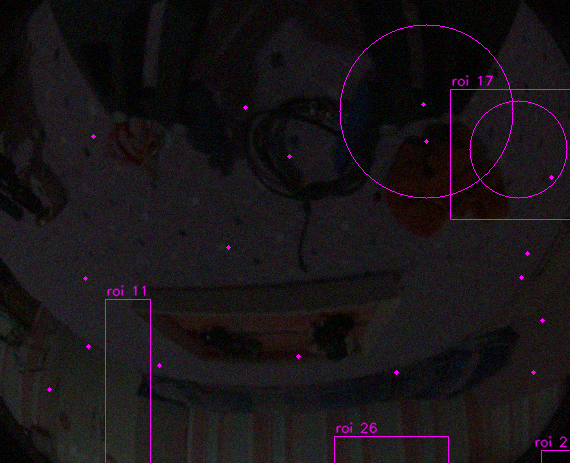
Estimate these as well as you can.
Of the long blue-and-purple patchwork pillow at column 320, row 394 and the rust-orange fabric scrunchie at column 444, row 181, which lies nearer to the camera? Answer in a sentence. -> The nearer one is the rust-orange fabric scrunchie.
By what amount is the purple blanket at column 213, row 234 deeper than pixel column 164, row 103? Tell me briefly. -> Estimated 4.8 inches.
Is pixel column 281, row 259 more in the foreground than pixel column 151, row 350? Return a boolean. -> True
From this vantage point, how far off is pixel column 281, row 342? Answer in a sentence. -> The camera is 14.2 inches from pixel column 281, row 342.
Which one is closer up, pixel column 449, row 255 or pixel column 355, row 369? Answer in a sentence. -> The nearer one is pixel column 449, row 255.
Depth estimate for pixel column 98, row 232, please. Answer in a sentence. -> It's roughly 6.9 inches from the lens.
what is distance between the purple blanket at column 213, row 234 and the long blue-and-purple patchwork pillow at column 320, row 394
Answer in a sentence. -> That's roughly 38.2 inches.
